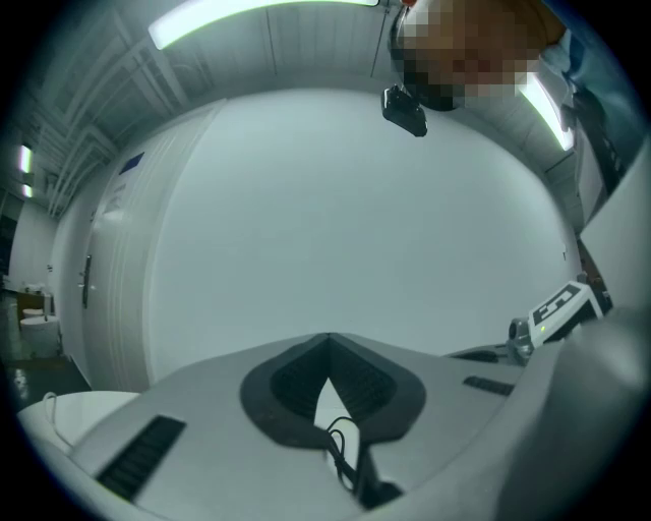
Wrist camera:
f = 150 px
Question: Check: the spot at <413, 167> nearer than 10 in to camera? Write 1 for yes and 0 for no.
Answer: 0

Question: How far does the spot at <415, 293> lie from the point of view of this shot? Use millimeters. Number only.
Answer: 359

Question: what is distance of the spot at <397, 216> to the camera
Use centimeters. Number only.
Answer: 40.1

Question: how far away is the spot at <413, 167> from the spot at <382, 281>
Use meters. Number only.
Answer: 0.418

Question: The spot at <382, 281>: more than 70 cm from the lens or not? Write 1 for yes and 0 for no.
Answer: 0

